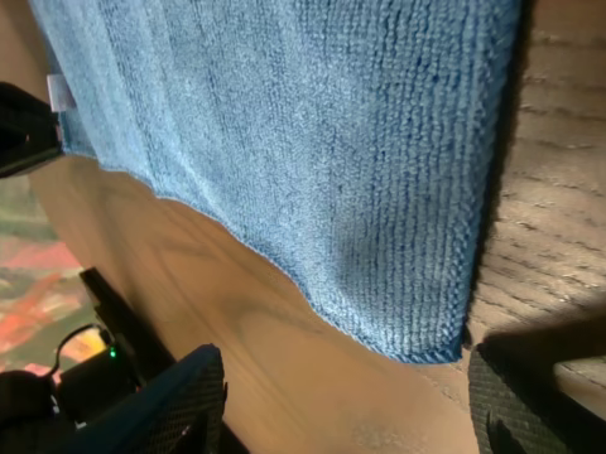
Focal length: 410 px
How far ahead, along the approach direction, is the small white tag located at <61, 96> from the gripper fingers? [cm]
19.3 centimeters

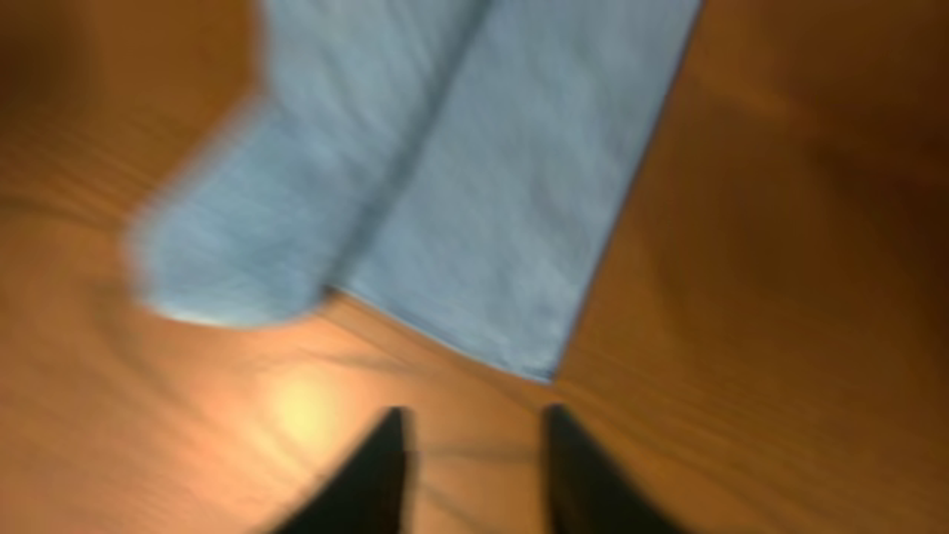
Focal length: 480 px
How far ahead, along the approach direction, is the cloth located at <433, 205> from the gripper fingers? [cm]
16.2 centimeters

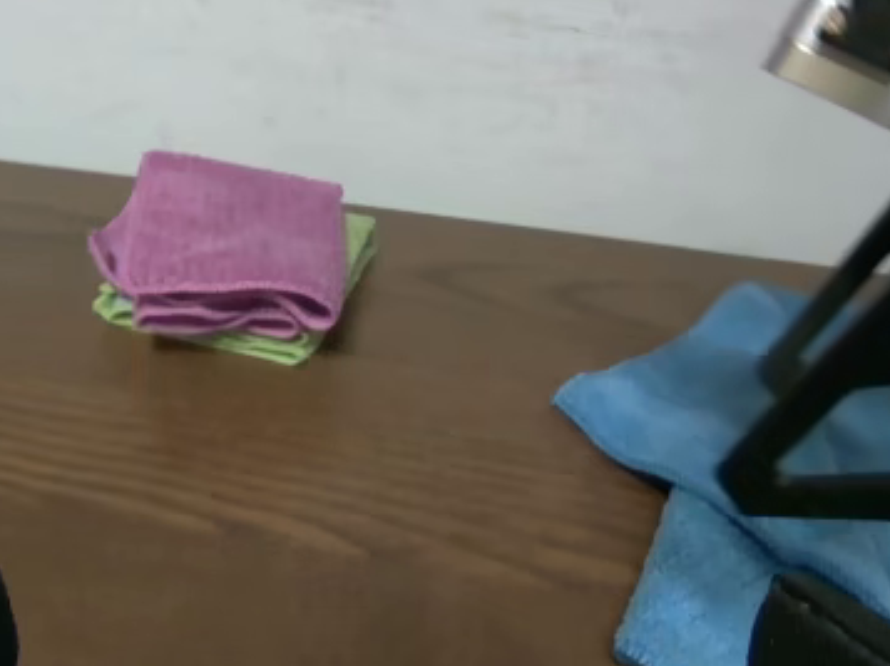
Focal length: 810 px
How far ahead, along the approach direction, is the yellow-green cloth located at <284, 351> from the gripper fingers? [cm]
31.7 centimeters

